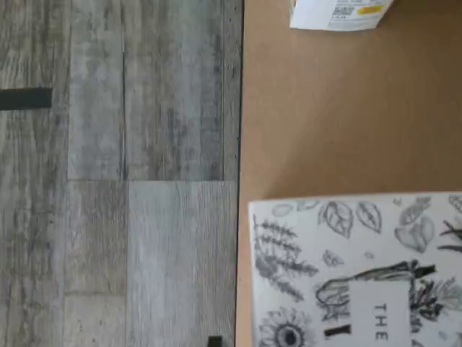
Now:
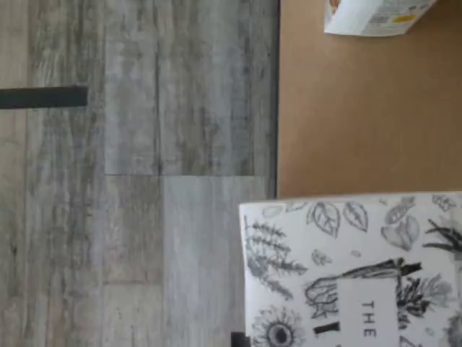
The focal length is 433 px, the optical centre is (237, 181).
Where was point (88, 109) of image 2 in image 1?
[52, 111]
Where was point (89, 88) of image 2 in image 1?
[54, 89]
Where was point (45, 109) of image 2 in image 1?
[8, 112]
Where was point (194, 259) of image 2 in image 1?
[160, 269]
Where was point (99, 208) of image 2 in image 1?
[62, 215]
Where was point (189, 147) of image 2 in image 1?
[156, 151]
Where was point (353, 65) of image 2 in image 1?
[320, 61]
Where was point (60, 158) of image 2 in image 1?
[23, 162]
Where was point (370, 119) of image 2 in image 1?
[339, 119]
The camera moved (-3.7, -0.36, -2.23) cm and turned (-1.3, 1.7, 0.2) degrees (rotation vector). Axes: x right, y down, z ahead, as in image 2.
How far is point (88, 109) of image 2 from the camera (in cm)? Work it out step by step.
Same point in image 1: (52, 111)
Lens distortion: small
Corrected for the turn = (52, 111) rotated by (1.3, -1.7, -0.2) degrees = (36, 101)
Shift in x = 36 − 88 = -52 px
Pixels from centre = 36 − 237 = -201 px
Depth = (focal length × move right − pixels from centre × move ahead) ÷ shift = (433 × (-3.7) − (-201) × (-2.23)) ÷ (-52) = (-1602.1 − 448.23) ÷ (-52) = -2050.33 ÷ (-52) = 39.4 cm
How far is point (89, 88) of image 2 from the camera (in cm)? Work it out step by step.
Same point in image 1: (54, 89)
Lens distortion: small
Corrected for the turn = (54, 89) rotated by (1.3, -1.7, -0.2) degrees = (37, 78)
Shift in x = 37 − 89 = -52 px
Pixels from centre = 37 − 237 = -200 px
Depth = (focal length × move right − pixels from centre × move ahead) ÷ shift = (433 × (-3.7) − (-200) × (-2.23)) ÷ (-52) = (-1602.1 − 446) ÷ (-52) = -2048.1 ÷ (-52) = 39.4 cm
